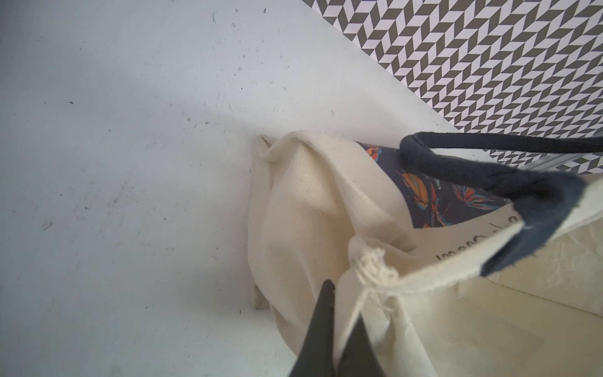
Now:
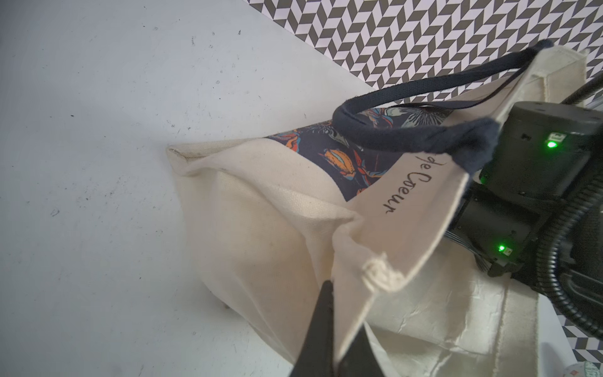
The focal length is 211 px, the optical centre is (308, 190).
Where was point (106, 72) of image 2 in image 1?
[122, 57]
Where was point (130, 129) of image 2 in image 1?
[147, 126]
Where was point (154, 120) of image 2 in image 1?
[173, 116]
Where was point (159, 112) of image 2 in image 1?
[178, 106]
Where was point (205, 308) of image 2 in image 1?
[225, 343]
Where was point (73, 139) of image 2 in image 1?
[82, 138]
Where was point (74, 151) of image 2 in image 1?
[83, 153]
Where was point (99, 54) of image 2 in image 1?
[114, 35]
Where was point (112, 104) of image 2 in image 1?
[127, 95]
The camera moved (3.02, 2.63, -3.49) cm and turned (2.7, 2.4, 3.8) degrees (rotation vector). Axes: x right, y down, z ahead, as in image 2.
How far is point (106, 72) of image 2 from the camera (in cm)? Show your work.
Match in image 1: (122, 57)
Lens distortion: small, but non-square pixels can throw off triangulation
Estimated depth ≈ 25.3 cm
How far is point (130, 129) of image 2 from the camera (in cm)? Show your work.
Match in image 1: (147, 126)
Lens distortion: small
Without the rotation = (147, 126) rotated by (-2.7, -2.4, -3.8) degrees = (131, 146)
Disparity in y = 146 - 129 = 17 px
Pixels from centre = 146 - 190 = -44 px
Depth = (focal length × move down - pixels from centre × move ahead) / disparity = (211 × 2.63 - (-44) × (-3.49)) / 17 = (554.93 - 153.56) / 17 = 401.37 / 17 = 23.6 cm
